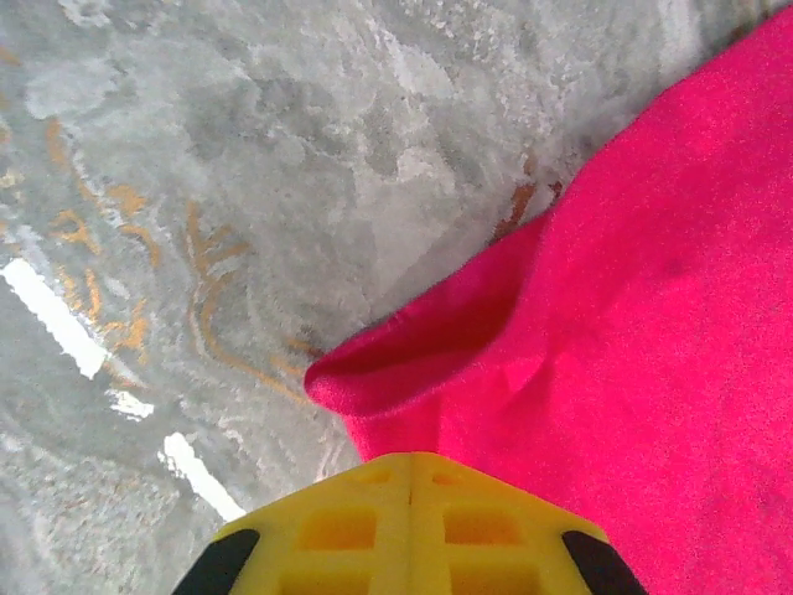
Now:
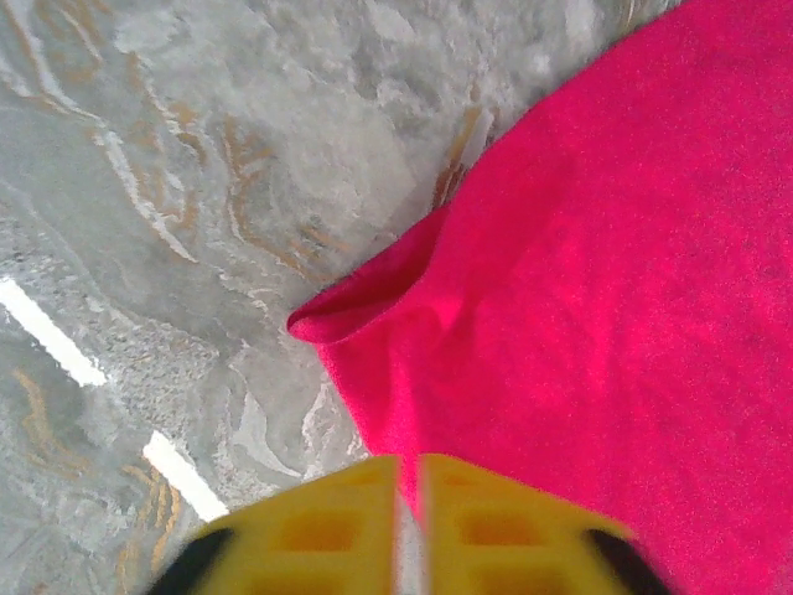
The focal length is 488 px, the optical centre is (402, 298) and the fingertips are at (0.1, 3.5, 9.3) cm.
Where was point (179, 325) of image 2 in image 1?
[125, 463]
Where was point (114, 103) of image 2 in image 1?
[29, 187]
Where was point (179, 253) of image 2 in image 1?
[124, 377]
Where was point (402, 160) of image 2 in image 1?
[427, 254]
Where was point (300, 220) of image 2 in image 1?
[288, 331]
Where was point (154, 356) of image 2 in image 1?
[93, 500]
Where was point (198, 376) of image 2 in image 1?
[153, 520]
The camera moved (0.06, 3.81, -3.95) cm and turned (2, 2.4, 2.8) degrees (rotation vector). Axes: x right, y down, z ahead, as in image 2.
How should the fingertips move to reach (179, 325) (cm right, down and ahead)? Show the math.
In image 1: (125, 463)
Lens distortion: small
Without the rotation = (125, 463) rotated by (-2, -2.4, -2.8) degrees = (103, 501)
Parallax in y = 501 - 325 = 176 px
Pixels from centre = 501 - 298 = 203 px
Depth = (focal length × move down - pixels from centre × move ahead) / parallax = (488 × 3.81 - 203 × (-3.95)) / 176 = (1859.28 - (-801.85)) / 176 = 2661.13 / 176 = 15.1 cm
Right of the camera = (x - centre x) × depth / focal length = (179 - 402) × 15.1 / 488 = -6.9 cm
Down from the camera = (y - centre y) × depth / focal length = (325 - 298) × 15.1 / 488 = 0.8 cm
From the fingertips = (right, down, depth) - fingertips = (-6.9, 0.8, 15.1) - (0.1, 3.5, 9.3) = (-7.0, -2.7, 5.8) cm
Would the fingertips close on that exact spot? no
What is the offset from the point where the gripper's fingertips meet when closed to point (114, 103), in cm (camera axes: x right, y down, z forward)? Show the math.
In image 1: (29, 187)
Lens distortion: small
Without the rotation = (29, 187) rotated by (-2, -2.4, -2.8) degrees = (-7, 221)
Parallax in x = -7 - 114 = -121 px
Pixels from centre = -7 - 402 = -409 px
Depth = (focal length × move right - pixels from centre × move ahead) / parallax = (488 × 0.06 - (-409) × (-3.95)) / (-121) = (29.28 - 1615.55) / (-121) = -1586.27 / (-121) = 13.1 cm
Right of the camera = (x - centre x) × depth / focal length = (114 - 402) × 13.1 / 488 = -7.7 cm
Down from the camera = (y - centre y) × depth / focal length = (103 - 298) × 13.1 / 488 = -5.2 cm
From the fingertips = (right, down, depth) - fingertips = (-7.7, -5.2, 13.1) - (0.1, 3.5, 9.3) = (-7.8, -8.7, 3.8) cm
Would the fingertips close on that exact spot? no
